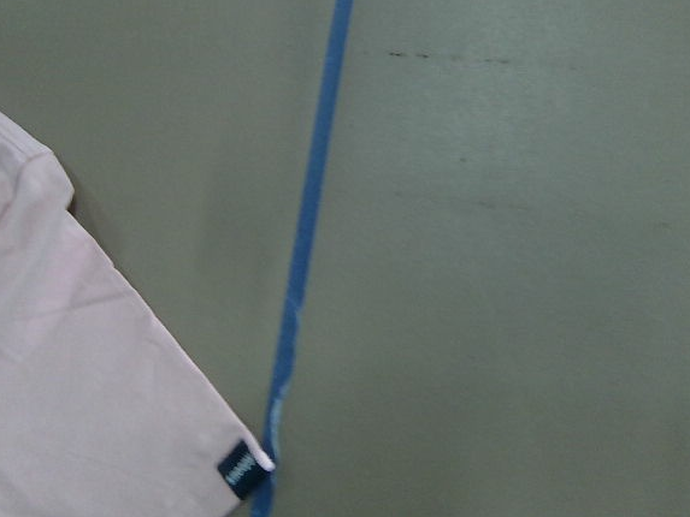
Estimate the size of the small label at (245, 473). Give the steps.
Real size: about 2.0 cm
Endpoints: (228, 457), (257, 485)
Apparent size = sqrt((257 - 228)^2 + (485 - 457)^2) = 40 px
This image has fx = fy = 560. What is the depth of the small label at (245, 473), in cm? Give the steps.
Distance = focal length * real size / apparent size = 560 * 2.0 / 40 = 28.0 cm
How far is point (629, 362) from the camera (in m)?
0.262
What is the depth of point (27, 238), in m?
0.313
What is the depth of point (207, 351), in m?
0.288
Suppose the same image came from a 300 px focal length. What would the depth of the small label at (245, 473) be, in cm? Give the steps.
Distance = focal length * real size / apparent size = 300 * 2.0 / 40 = 15.0 cm
